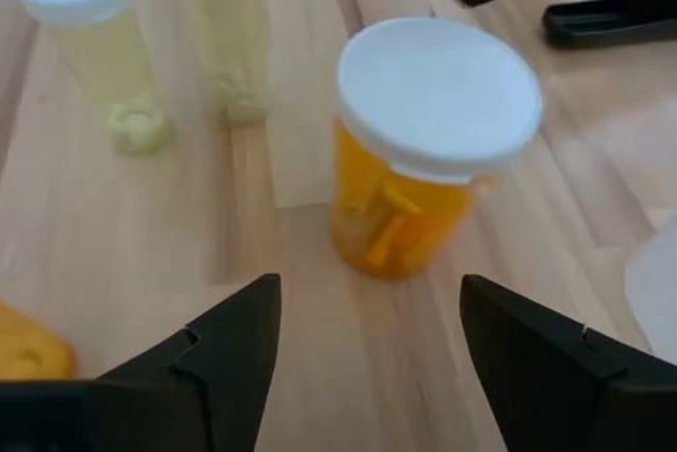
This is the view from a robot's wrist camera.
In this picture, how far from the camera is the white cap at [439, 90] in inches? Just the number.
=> 3.6
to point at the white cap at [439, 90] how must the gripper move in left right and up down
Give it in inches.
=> 0.4 right, 1.9 up
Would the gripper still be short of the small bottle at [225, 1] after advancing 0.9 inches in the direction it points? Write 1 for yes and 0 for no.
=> 1
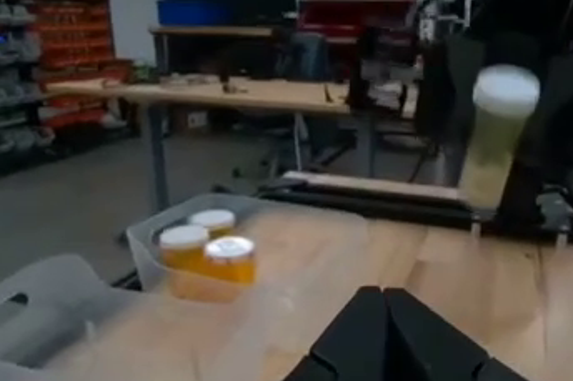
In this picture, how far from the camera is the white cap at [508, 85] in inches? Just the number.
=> 9.2
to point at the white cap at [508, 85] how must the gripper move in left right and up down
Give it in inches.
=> 2.5 right, 1.3 up
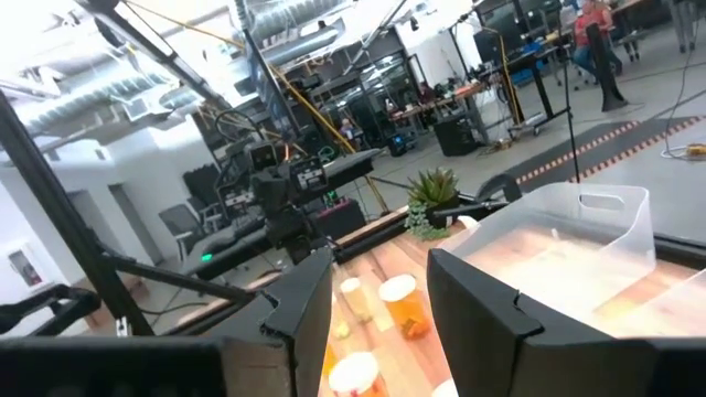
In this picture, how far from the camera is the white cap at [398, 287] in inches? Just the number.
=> 16.8
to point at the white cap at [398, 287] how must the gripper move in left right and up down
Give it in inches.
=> 1.8 right, 7.5 down
